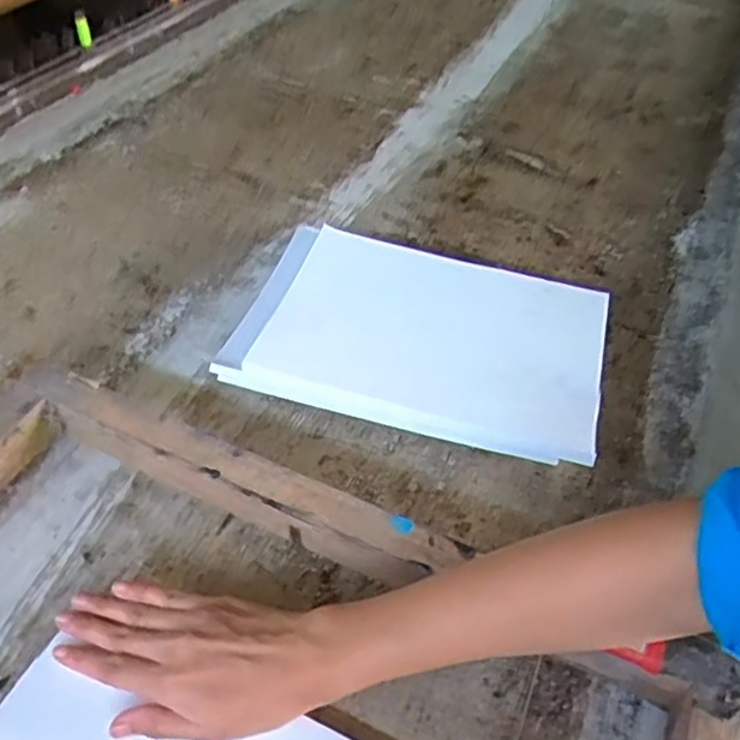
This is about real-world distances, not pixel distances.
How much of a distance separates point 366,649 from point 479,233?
0.494m

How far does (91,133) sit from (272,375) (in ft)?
1.572

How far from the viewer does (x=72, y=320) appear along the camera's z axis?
0.639 m

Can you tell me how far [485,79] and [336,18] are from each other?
30.1 cm

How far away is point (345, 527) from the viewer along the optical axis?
0.454m

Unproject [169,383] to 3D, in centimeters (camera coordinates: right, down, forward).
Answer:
(-16.2, 1.1, 59.1)

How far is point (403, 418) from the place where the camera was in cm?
55.3

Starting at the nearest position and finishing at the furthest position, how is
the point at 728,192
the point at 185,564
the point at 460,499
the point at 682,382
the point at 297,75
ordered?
the point at 185,564, the point at 460,499, the point at 682,382, the point at 728,192, the point at 297,75

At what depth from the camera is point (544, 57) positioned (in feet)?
3.594

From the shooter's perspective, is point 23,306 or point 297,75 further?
point 297,75

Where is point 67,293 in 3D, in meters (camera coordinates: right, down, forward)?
(-0.275, -0.069, 0.663)

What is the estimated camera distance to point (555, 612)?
35.8 cm

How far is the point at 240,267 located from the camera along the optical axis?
2.298 ft

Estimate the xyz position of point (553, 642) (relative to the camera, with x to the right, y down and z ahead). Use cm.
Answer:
(9.2, 13.7, 36.6)

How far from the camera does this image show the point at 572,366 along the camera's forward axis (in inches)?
22.87

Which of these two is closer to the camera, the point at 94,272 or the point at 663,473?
the point at 663,473

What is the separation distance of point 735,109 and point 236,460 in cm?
93.9

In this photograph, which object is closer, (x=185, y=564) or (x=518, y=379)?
(x=185, y=564)

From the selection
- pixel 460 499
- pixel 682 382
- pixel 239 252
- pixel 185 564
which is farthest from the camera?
pixel 239 252

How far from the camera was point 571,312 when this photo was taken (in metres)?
0.634

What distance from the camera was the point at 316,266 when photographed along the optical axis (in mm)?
649

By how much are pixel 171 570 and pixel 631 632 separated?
28.6 centimetres

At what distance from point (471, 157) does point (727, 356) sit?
0.372 m
